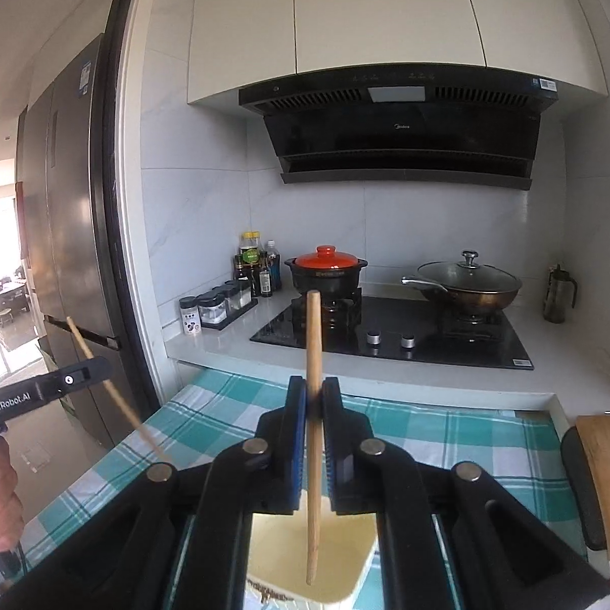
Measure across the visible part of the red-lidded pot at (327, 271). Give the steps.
Real size ≈ 23.3 cm
Opposite edges: (284, 263), (359, 278)
Size in pixels = sqrt((359 - 284)^2 + (278 - 263)^2) = 76 px
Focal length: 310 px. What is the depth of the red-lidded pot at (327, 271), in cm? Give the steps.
Distance = focal length * real size / size in pixels = 310 * 23.3 / 76 = 95.0 cm
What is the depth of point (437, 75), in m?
0.565
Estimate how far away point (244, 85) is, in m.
0.720
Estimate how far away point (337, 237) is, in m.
1.173
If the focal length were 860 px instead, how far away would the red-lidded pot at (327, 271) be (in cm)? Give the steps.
Distance = focal length * real size / size in pixels = 860 * 23.3 / 76 = 263.7 cm
